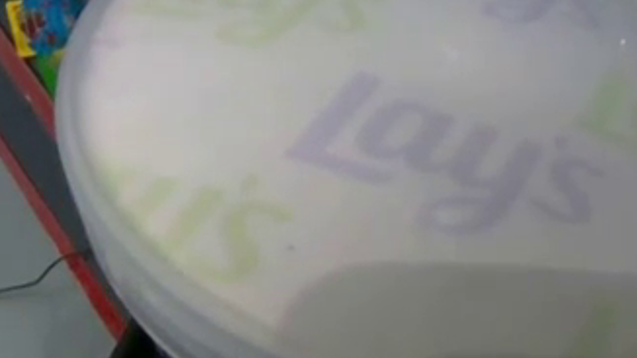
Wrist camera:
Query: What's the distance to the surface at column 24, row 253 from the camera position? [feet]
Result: 4.4 feet.
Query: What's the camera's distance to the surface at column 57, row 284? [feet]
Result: 4.3 feet.
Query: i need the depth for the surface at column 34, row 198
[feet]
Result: 4.5 feet.
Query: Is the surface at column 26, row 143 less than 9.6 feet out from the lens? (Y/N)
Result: Y.
